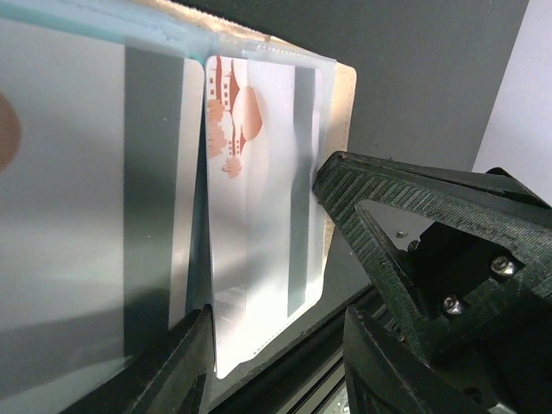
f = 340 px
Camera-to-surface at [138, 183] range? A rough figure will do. 64 millimetres
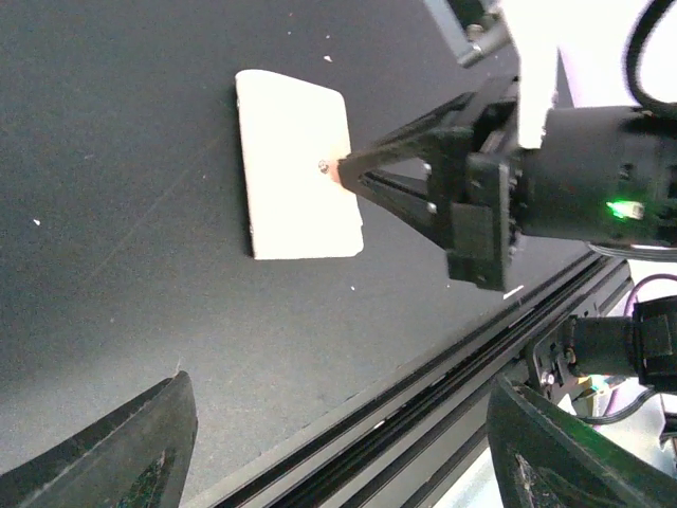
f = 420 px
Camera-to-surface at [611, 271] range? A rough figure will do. 627 millimetres
